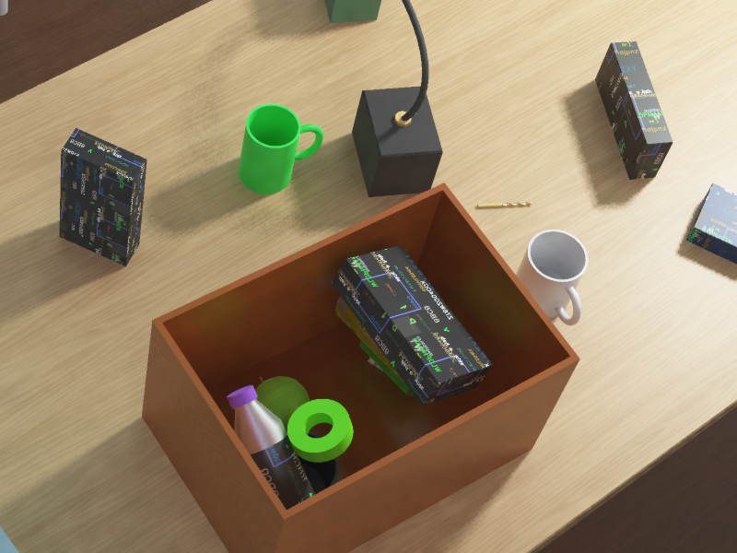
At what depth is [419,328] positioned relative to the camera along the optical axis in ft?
6.28

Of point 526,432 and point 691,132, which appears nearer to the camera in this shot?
point 526,432

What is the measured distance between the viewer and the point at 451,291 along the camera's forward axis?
207.0 centimetres

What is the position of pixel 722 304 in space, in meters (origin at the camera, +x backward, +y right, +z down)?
(-2.234, 0.450, 0.036)

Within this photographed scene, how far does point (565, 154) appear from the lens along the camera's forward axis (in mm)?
2322

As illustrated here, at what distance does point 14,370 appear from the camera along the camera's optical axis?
202.6 cm

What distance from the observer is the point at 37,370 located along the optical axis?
203.1 cm

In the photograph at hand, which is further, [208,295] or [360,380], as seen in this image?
[360,380]

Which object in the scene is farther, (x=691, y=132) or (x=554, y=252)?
(x=691, y=132)

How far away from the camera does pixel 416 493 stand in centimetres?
194.4

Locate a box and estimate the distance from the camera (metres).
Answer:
(101,196), 2.022 metres

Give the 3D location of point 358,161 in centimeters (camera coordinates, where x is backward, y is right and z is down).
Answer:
(-226.2, -1.2, -14.8)

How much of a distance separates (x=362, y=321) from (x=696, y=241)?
1.810 ft

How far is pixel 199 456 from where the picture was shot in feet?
6.22

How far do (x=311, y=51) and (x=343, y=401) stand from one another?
52.8 cm

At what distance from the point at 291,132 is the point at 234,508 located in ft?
1.75

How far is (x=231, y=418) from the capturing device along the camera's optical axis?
2034mm

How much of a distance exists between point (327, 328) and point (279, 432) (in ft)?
0.96
